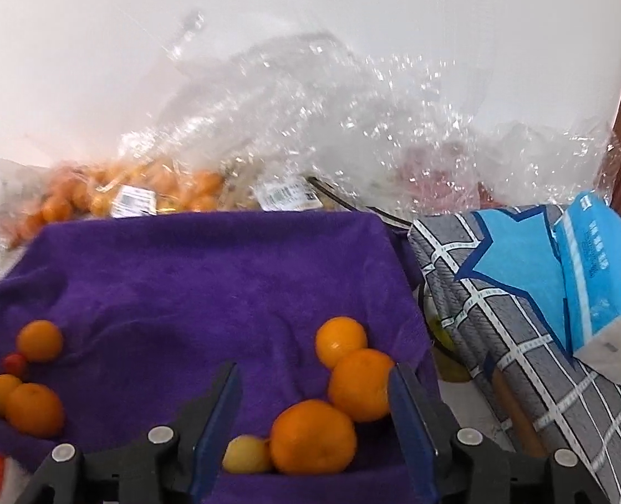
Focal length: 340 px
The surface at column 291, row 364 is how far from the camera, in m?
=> Approx. 0.207 m
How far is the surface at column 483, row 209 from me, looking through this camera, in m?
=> Approx. 0.292 m
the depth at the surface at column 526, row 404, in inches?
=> Approx. 5.9 in
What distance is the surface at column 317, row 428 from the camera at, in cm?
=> Approx. 14.4 cm
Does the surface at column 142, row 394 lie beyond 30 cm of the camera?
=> No
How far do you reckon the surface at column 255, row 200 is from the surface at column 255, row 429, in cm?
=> Approx. 19.5 cm
